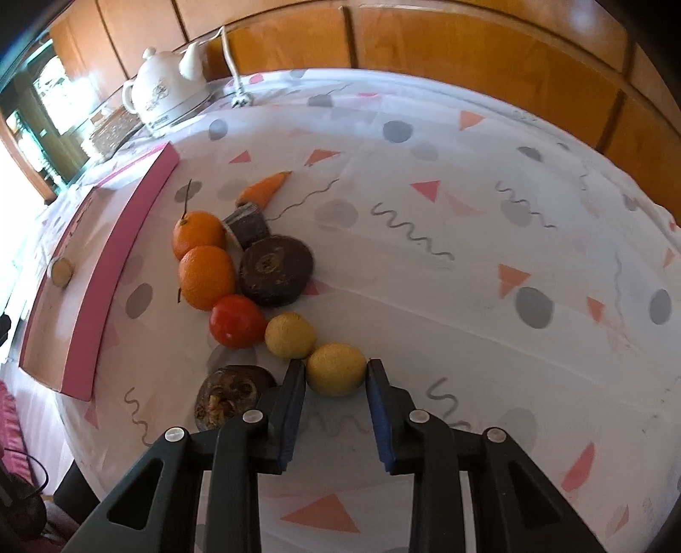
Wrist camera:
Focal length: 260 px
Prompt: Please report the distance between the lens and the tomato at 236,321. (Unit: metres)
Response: 0.127

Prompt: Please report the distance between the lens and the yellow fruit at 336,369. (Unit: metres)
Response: 0.111

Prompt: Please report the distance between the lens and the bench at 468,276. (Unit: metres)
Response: 0.148

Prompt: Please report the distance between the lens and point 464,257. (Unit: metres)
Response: 0.155

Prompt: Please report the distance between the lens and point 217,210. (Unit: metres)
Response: 0.199

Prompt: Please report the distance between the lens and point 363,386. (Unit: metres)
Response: 0.127

